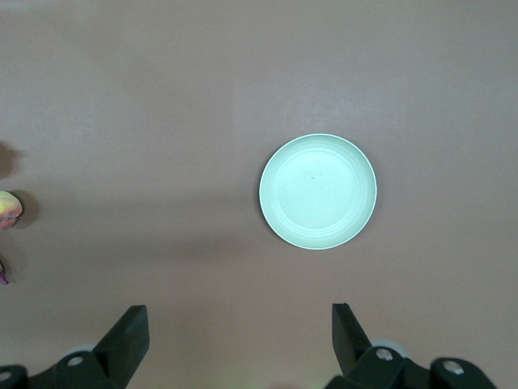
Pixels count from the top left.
Using depth, how far is the mint green plate near (317, 190) from the peach near (9, 209)? (in millimeters) Answer: 595 mm.
What's the camera depth reading for the mint green plate? (in millimeters) Answer: 612 mm.
The mint green plate less wide than 400 mm? True or false? Answer: True.
